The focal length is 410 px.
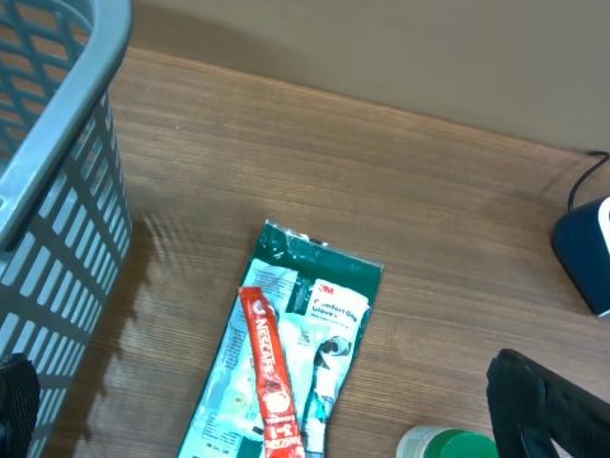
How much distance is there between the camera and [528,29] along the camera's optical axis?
1.456 feet

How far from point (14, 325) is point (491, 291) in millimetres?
458

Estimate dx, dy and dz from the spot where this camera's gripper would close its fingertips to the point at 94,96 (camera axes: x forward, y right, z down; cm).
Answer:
(7.7, -8.3, -9.2)

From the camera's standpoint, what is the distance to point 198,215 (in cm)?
45.5

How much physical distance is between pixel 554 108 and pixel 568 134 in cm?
5.7

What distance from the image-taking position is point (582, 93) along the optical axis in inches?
19.91

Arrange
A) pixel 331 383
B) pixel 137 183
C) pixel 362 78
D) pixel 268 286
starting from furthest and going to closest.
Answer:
pixel 362 78 → pixel 137 183 → pixel 268 286 → pixel 331 383

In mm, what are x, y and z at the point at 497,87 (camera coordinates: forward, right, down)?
(515, 231, -171)

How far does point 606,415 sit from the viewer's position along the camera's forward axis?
0.07 metres

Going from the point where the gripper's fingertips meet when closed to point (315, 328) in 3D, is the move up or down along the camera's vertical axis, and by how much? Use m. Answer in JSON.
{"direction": "down", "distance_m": 0.064}

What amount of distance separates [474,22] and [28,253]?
0.46 meters

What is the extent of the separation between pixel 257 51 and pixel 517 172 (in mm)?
371

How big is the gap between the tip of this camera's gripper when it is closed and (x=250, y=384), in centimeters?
29.3

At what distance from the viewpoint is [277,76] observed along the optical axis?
0.55 m

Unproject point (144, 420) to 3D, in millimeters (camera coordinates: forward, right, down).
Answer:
(368, -148, 176)

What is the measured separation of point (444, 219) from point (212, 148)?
0.957 feet

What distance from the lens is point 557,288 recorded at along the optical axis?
0.50 m

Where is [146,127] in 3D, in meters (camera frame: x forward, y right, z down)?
(0.487, -0.193, -0.123)

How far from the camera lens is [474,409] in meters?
0.43

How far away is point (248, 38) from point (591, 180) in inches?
19.14

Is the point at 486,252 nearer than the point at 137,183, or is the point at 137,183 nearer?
the point at 137,183

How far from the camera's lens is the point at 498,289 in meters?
0.49

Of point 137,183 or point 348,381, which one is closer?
point 348,381

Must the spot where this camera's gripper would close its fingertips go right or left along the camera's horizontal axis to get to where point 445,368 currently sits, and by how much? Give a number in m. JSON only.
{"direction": "right", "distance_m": 0.153}

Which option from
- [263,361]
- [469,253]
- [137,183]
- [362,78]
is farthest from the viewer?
[362,78]

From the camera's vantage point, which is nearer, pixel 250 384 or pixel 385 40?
pixel 250 384

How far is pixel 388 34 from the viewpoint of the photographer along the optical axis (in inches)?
18.54
